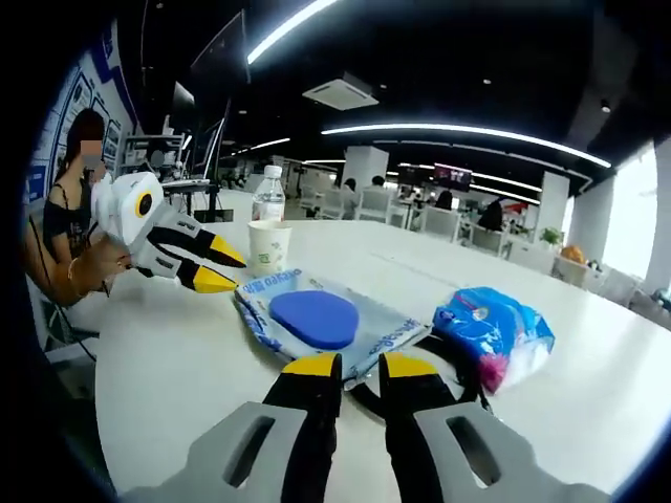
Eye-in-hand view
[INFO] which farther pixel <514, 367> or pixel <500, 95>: Pixel <500, 95>.
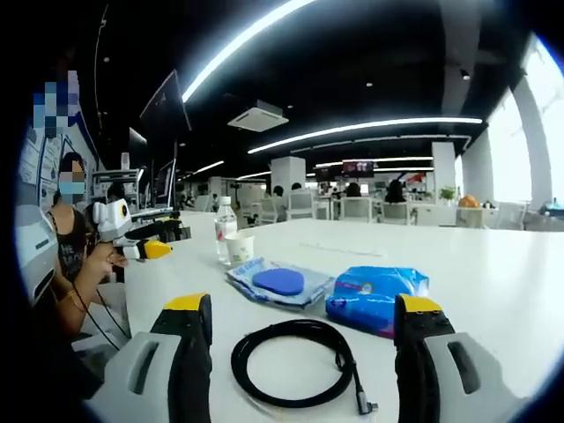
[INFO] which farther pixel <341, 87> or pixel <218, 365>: Pixel <341, 87>.
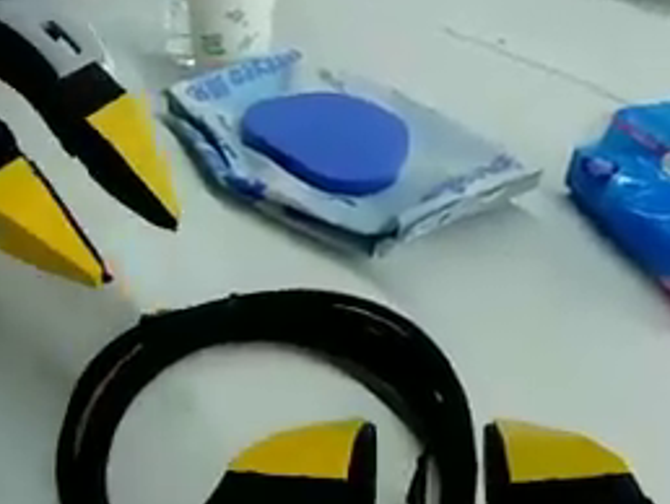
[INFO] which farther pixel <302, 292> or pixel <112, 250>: Pixel <112, 250>.
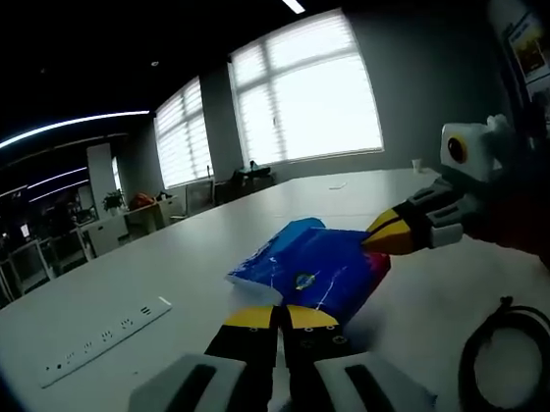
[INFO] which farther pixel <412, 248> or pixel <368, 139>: Pixel <368, 139>.
